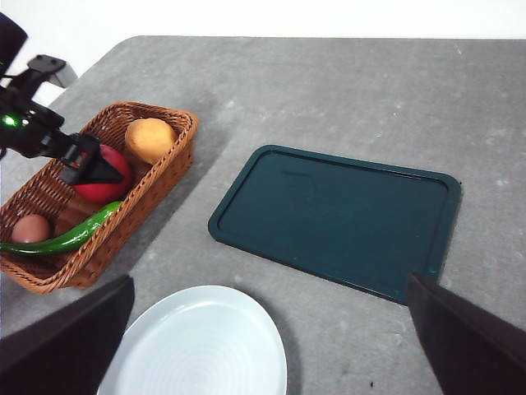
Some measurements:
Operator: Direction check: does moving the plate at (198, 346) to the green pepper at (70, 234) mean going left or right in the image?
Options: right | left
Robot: left
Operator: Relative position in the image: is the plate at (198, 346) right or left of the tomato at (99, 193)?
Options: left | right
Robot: right
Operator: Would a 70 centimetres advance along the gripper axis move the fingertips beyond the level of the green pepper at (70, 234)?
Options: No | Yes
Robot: Yes
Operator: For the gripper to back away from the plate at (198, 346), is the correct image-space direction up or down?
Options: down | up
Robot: up
